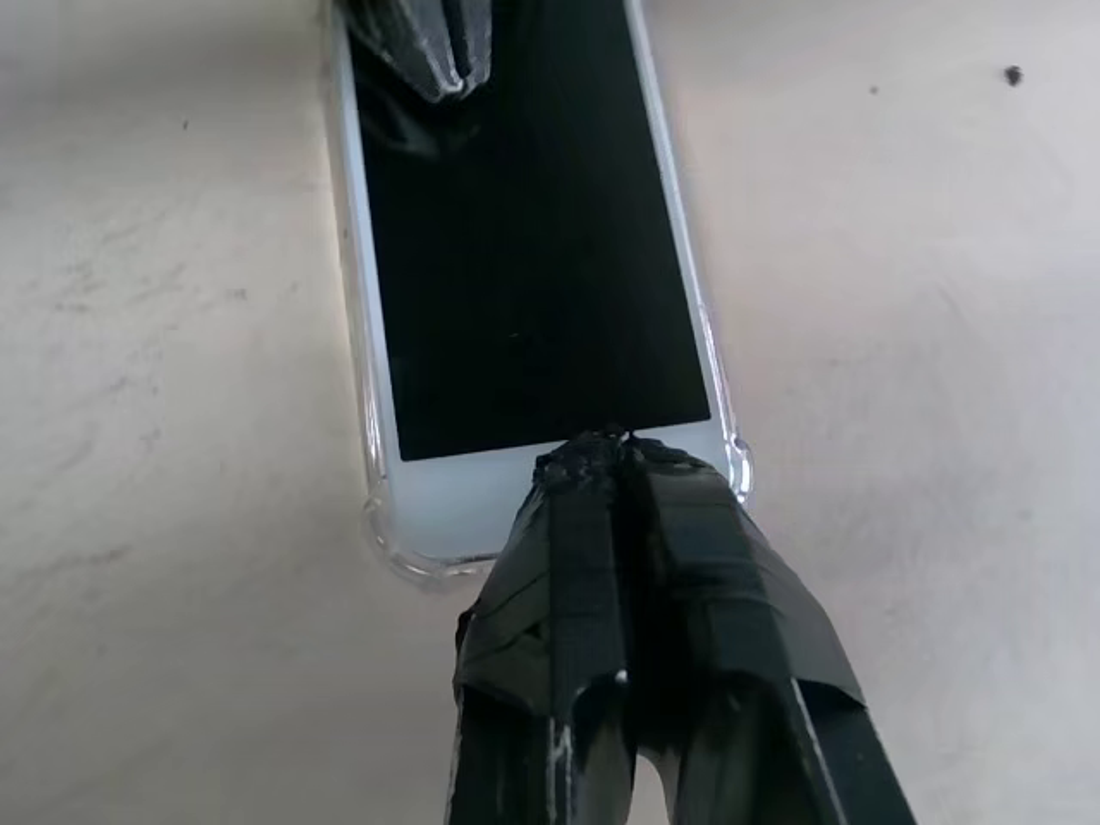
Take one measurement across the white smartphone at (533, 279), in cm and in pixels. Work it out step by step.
Actual span ≈ 5.8 cm
Edge pixels: (347, 297), (693, 264)
Span in the image = √((693 - 347)² + (297 - 264)²) = 348 px
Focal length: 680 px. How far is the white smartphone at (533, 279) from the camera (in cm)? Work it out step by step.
Depth = focal length · actual span / span in the image = 680 · 5.8 / 348 = 11.3 cm
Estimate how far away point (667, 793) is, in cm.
6.5
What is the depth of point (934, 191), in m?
0.13
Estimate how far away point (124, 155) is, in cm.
10.8
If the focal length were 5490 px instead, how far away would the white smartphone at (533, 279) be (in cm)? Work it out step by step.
Depth = focal length · actual span / span in the image = 5490 · 5.8 / 348 = 91.5 cm
